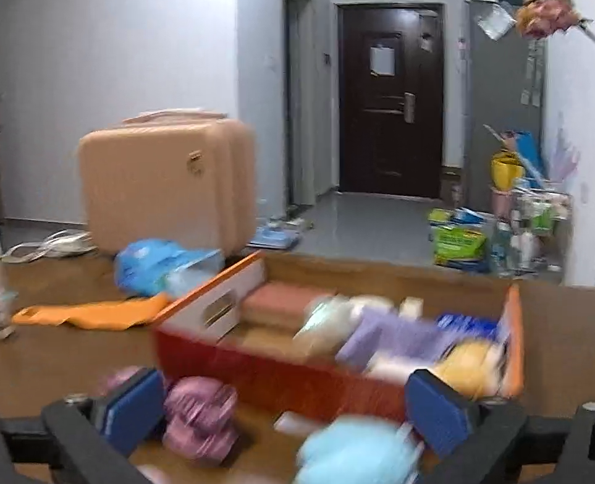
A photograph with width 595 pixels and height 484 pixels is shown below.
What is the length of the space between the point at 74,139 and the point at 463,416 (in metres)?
3.946

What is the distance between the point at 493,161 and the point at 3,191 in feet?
14.375

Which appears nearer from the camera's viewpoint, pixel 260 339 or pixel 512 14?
pixel 260 339

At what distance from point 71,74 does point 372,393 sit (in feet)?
12.577

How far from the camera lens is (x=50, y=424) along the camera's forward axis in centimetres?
7.5

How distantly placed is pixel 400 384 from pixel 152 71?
3220mm

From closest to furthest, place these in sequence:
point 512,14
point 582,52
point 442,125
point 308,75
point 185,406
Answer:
point 185,406
point 582,52
point 512,14
point 308,75
point 442,125

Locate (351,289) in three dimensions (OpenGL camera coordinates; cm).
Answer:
(6.7, -5.8, -56.0)

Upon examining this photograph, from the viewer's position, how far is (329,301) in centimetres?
47.9

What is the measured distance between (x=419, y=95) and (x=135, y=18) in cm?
292.8

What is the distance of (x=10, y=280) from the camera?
70.7 cm

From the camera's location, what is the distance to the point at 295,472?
0.319m

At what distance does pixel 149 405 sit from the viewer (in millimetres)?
110

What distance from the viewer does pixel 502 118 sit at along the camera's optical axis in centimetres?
278.6

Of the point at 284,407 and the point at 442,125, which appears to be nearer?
the point at 284,407

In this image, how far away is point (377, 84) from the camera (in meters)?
4.662

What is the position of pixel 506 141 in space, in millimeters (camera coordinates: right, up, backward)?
(1226, 598, -2460)

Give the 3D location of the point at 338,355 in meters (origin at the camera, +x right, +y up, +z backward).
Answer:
(0.041, -0.112, -0.448)

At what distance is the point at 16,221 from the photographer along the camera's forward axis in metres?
3.960

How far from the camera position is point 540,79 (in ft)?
8.540

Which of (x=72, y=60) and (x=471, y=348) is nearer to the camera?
(x=471, y=348)

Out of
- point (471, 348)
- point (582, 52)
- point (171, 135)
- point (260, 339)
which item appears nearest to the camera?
point (471, 348)

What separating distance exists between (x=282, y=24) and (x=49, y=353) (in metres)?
3.531
